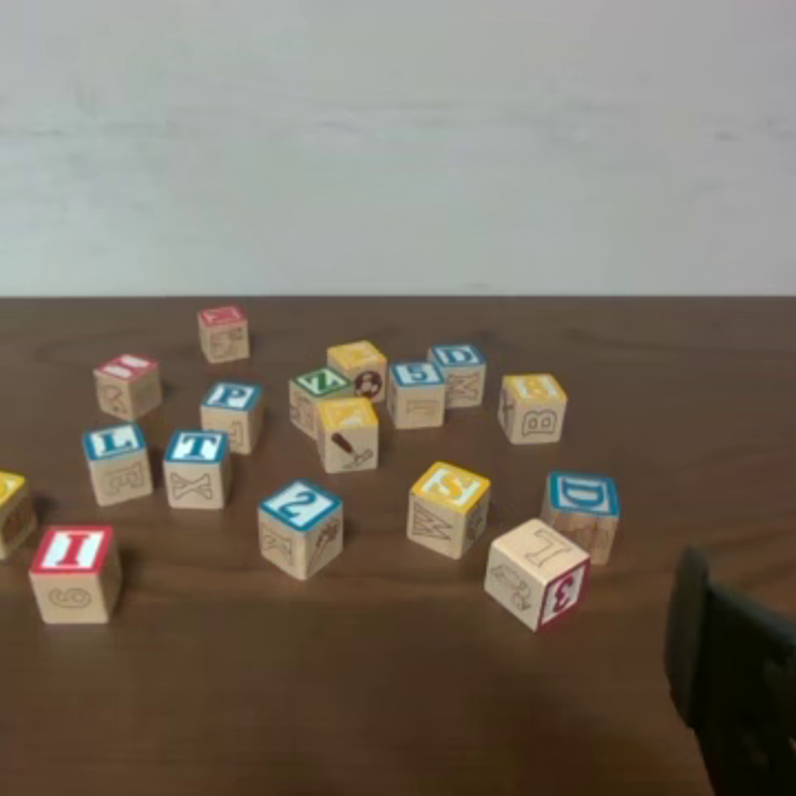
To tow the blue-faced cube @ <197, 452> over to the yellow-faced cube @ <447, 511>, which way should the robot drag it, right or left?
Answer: right
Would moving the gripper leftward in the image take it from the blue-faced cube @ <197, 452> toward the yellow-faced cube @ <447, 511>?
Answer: no
